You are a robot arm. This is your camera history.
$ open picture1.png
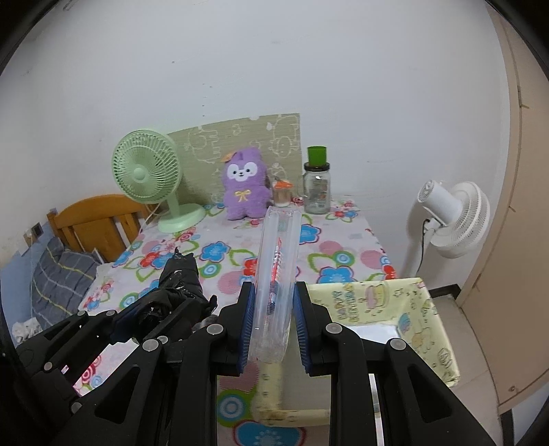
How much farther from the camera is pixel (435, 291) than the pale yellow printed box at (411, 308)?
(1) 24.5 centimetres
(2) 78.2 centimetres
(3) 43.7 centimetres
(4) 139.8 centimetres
2

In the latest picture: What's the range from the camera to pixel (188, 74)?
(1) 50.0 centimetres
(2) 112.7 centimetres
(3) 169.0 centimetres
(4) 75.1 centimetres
1

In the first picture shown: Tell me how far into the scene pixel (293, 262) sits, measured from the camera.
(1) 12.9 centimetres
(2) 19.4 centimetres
1

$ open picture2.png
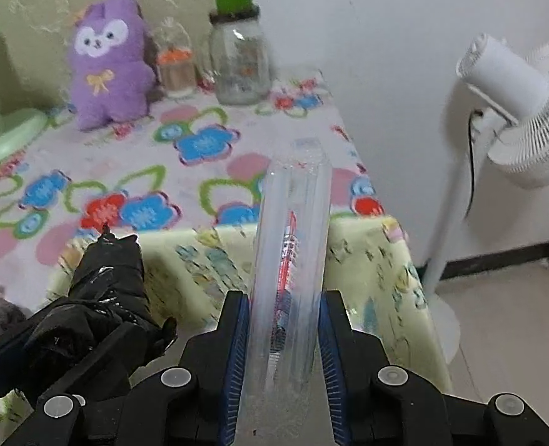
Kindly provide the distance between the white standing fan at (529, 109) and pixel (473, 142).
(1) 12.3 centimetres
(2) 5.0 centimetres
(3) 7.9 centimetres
1

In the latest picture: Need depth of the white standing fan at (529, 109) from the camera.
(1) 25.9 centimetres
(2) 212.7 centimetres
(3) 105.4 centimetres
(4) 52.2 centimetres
4

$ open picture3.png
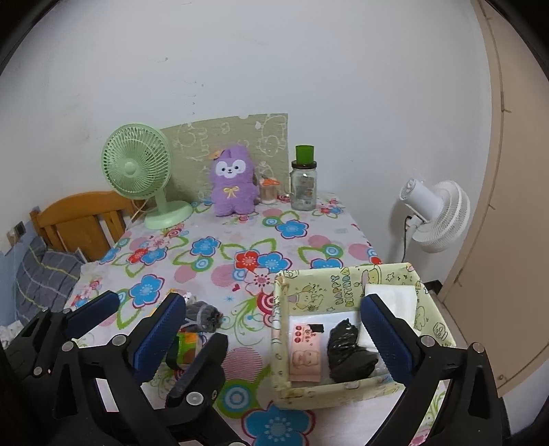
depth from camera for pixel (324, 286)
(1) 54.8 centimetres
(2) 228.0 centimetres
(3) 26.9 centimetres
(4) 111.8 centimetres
3

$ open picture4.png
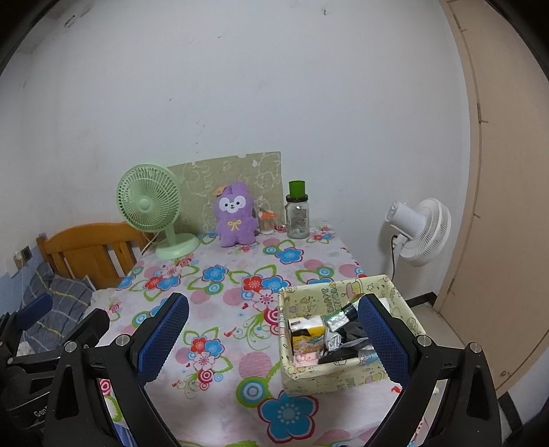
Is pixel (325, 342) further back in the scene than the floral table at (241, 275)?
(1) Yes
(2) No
2

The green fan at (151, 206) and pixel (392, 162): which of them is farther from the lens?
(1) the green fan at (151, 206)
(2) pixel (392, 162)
2

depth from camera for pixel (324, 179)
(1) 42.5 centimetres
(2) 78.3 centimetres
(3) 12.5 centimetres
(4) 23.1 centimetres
2

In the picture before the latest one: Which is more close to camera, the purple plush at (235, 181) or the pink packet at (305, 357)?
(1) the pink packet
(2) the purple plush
1

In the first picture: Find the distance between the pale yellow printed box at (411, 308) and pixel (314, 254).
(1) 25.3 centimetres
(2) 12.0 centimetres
1

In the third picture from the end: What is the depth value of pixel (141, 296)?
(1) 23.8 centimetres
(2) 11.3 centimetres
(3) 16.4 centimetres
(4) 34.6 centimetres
3

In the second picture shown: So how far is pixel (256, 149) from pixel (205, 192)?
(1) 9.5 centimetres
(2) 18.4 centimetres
1

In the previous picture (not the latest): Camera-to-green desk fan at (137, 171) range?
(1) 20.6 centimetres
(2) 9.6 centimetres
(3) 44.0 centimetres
3

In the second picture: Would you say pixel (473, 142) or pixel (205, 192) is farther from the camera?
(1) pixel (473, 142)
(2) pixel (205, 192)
1

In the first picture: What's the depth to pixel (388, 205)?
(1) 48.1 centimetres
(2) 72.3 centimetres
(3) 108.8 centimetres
2

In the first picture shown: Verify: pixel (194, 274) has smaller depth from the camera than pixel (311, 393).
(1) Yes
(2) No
1

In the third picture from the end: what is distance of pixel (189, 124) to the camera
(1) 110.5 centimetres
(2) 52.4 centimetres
2

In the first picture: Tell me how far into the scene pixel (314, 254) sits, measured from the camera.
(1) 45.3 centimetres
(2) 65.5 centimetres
1

